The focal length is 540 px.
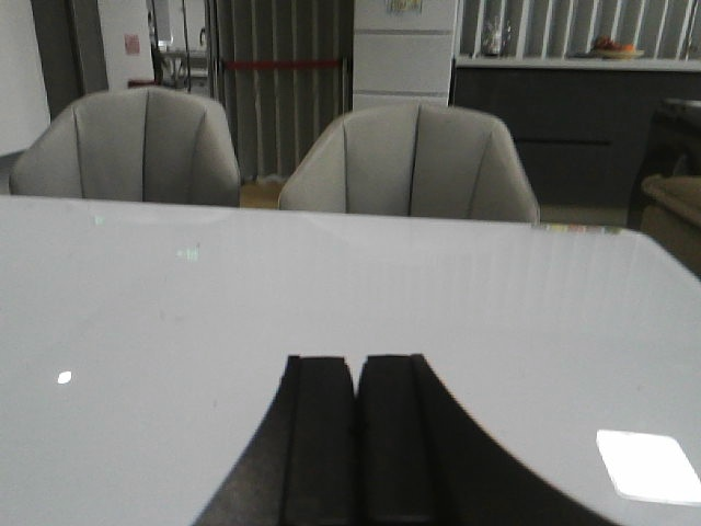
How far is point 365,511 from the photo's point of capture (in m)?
0.077

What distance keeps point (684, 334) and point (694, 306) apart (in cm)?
8.3

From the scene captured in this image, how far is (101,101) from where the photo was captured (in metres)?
1.198

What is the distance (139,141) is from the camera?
1223mm

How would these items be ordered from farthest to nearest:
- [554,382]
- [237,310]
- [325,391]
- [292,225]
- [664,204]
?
[664,204] → [292,225] → [237,310] → [554,382] → [325,391]

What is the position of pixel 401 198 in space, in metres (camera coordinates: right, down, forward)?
(0.108, -0.102, 1.064)

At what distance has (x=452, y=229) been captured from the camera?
0.862 meters

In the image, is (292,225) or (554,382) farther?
(292,225)

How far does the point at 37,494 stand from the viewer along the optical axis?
348mm

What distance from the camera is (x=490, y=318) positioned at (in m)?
0.584

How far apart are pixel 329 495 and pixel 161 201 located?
122.8cm

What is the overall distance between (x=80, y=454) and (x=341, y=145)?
0.774 meters

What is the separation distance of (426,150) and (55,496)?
0.857 meters

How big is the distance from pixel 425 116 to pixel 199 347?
2.331ft

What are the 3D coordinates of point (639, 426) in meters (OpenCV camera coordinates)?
(0.228, 0.138, 0.425)

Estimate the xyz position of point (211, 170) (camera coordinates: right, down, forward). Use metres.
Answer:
(-0.283, -0.167, 1.133)

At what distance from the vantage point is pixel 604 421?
42.9 cm

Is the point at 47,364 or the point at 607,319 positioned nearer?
the point at 47,364

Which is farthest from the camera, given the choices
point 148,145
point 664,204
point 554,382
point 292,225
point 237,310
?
point 664,204

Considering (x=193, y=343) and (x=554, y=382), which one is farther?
(x=193, y=343)

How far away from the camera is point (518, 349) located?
52.7cm

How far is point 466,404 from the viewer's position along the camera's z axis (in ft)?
1.459

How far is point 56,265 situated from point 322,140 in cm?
53.6
